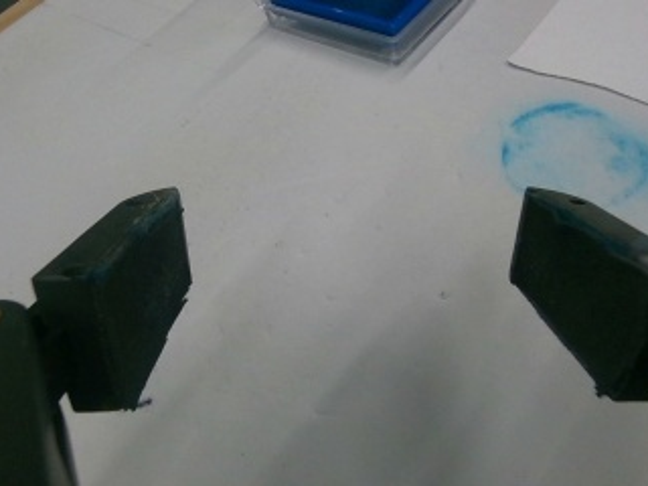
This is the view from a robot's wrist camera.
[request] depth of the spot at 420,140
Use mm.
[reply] around 171 mm
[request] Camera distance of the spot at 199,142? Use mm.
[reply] around 205 mm
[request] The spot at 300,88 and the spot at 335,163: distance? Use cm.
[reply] around 5.3 cm
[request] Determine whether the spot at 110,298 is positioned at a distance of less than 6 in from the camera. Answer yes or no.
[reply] yes
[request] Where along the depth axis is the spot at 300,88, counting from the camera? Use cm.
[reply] around 20.7 cm
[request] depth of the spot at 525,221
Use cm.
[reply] around 9.6 cm
